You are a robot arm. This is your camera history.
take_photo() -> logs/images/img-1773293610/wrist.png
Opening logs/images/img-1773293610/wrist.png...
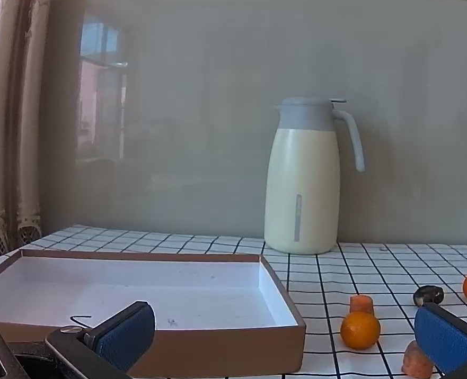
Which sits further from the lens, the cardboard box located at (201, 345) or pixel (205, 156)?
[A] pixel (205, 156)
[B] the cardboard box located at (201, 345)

[A] pixel (205, 156)

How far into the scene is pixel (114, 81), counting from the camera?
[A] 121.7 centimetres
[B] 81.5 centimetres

[B] 81.5 centimetres

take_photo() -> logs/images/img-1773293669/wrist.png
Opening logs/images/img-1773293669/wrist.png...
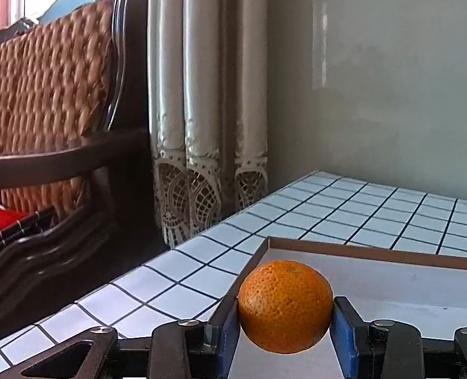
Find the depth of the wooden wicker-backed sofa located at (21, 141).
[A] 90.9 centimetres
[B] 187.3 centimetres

[A] 90.9 centimetres

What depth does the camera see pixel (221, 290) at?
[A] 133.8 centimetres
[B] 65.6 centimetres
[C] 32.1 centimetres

[C] 32.1 centimetres

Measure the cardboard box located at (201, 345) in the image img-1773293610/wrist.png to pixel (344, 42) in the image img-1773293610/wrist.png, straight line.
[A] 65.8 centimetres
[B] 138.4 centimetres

[A] 65.8 centimetres

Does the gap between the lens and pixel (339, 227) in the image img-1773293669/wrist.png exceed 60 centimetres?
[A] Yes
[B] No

[B] No

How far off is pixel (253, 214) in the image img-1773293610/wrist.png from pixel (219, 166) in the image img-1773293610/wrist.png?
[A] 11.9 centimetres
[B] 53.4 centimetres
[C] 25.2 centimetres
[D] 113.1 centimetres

[A] 11.9 centimetres

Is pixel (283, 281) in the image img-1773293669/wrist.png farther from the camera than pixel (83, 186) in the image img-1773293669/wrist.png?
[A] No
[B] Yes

[A] No

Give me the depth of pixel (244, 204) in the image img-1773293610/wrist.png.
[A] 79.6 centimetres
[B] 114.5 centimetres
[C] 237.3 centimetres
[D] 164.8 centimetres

[A] 79.6 centimetres

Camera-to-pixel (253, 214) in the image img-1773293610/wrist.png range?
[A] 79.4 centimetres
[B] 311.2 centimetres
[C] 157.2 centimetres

[A] 79.4 centimetres

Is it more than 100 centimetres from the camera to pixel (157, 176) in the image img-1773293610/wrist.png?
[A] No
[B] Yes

[A] No

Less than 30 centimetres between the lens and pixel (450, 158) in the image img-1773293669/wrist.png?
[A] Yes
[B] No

[B] No

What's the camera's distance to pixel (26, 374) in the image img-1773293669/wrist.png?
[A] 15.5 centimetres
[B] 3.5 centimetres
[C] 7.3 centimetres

[C] 7.3 centimetres

